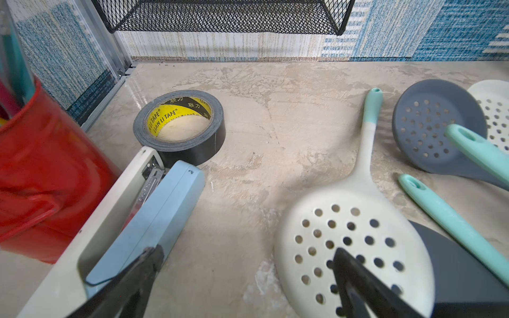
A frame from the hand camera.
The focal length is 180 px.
| the cream skimmer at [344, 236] forward separation from the fingertips along the approach axis | 2.4 cm. |
| the black tape roll relative to gripper | 9.2 cm left, then 1.2 cm up, then 17.4 cm forward. |
| the pale blue stapler lateral side vs the fingertips | Left. |
| gripper advance to level with the pale blue stapler | 3.9 cm. |
